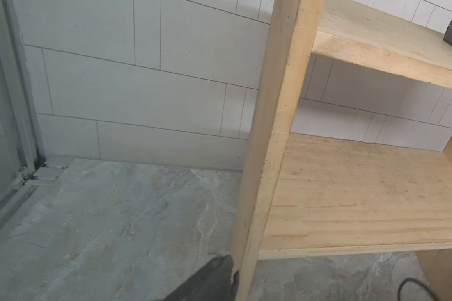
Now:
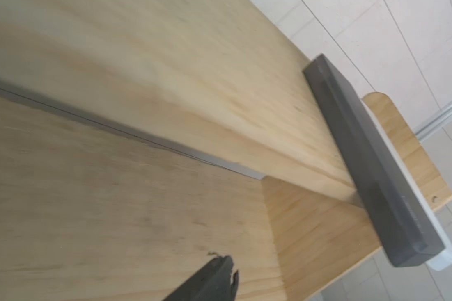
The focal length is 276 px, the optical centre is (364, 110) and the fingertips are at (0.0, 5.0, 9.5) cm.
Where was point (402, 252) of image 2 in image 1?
out of view
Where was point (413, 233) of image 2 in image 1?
out of view
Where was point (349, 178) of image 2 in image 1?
out of view
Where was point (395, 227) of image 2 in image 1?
out of view
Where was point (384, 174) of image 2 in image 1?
out of view
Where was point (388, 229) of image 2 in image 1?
out of view
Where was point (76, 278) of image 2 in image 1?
[364, 210]
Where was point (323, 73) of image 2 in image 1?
out of view
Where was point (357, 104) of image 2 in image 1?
out of view
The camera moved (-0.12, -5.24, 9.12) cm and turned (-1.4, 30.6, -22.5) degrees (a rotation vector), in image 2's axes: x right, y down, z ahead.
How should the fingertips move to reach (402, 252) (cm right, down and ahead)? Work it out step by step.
Same point in image 1: out of view, so can't triangulate
Depth ≈ 17.9 cm
Right of the camera ≈ 2.5 cm
Down from the camera ≈ 8.7 cm
Offset = (right, down, depth) - fingertips = (2.5, 8.7, 17.9) - (0.0, 5.0, 9.5) = (2.5, 3.7, 8.4) cm
Would the fingertips close on that exact spot? no
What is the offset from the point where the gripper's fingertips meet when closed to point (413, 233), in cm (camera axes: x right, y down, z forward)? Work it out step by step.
Same point in image 1: out of view, so can't triangulate
Depth ≈ 18.1 cm
Right of the camera ≈ 3.2 cm
Down from the camera ≈ 7.6 cm
Offset = (right, down, depth) - fingertips = (3.2, 7.6, 18.1) - (0.0, 5.0, 9.5) = (3.2, 2.6, 8.6) cm
Would the fingertips close on that exact spot? no
